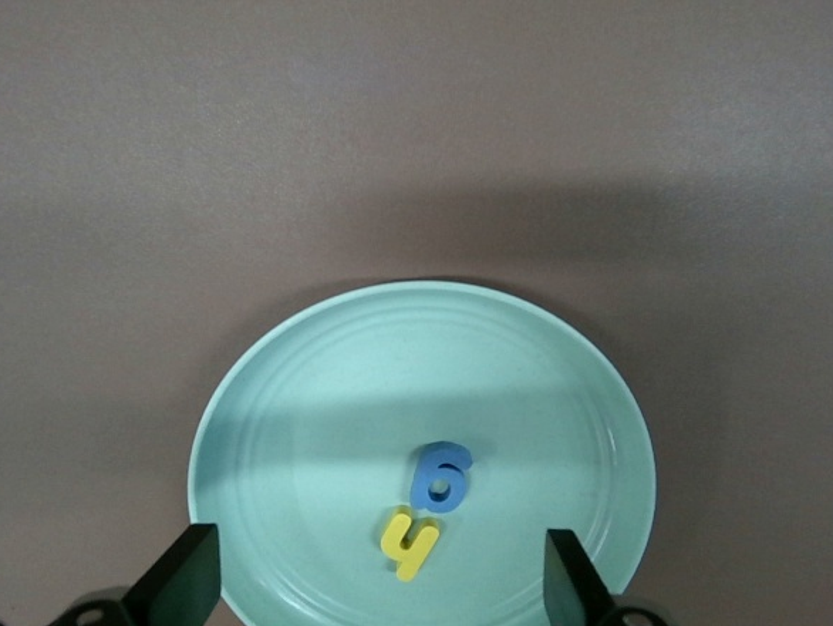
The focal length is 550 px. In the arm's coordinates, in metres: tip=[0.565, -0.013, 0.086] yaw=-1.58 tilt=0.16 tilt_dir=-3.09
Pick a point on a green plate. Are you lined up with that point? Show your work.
Green plate: pixel (243, 413)
Where the gripper would land: (393, 436)
Gap right in the picture ≈ -0.064 m
Gap up in the picture ≈ 0.015 m
Picture right, in the arm's axes = (cos(yaw), sin(yaw)) = (cos(-1.58), sin(-1.58)) = (-0.009, -1.000)
Picture up, in the arm's axes = (-sin(yaw), cos(yaw)) = (1.000, -0.009)
Move = gap right · picture right + gap up · picture up = -0.064 · (-0.009, -1.000) + 0.015 · (1.000, -0.009) = (0.016, 0.064) m
Goal = tip + move = (0.565, -0.013) + (0.016, 0.064) = (0.581, 0.051) m
Length of the move = √(0.016² + 0.064²) = 0.066 m
Lined up (within 0.02 m)? 0.066 ≥ 0.02, so no
